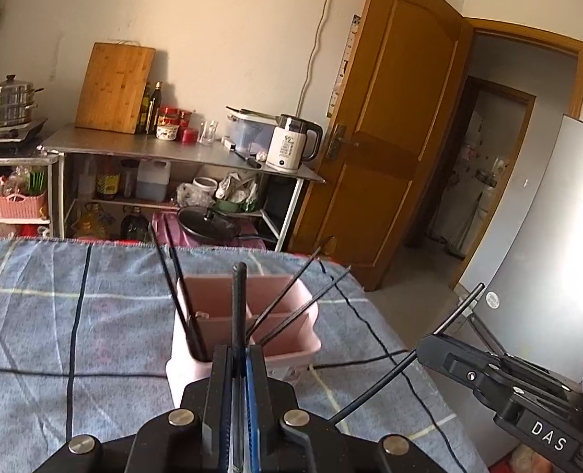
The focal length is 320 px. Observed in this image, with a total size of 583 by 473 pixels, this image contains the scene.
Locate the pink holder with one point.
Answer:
(287, 350)

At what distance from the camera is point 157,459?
5.4 centimetres

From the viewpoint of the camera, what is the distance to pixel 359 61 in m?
1.338

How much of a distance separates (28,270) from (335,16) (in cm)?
186.0

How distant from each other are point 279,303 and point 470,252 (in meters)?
2.883

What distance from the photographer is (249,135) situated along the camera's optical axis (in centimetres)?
146.1

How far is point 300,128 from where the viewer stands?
1.307 metres

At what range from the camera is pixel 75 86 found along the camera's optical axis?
1171mm

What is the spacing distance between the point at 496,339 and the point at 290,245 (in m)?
1.134

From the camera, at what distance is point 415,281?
104.82 inches

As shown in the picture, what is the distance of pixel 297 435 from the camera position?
0.229 feet

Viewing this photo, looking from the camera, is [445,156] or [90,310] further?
[445,156]

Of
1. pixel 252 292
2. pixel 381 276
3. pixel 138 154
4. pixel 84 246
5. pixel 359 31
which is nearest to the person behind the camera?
pixel 252 292

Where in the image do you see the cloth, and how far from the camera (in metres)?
[10,350], 0.266 metres

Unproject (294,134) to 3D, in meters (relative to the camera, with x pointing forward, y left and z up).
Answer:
(1.303, -0.023, 0.426)

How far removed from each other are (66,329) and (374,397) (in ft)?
1.483

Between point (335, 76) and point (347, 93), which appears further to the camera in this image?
point (335, 76)

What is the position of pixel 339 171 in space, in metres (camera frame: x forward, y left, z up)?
(1.598, -0.246, 0.328)

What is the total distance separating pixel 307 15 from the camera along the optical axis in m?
1.454
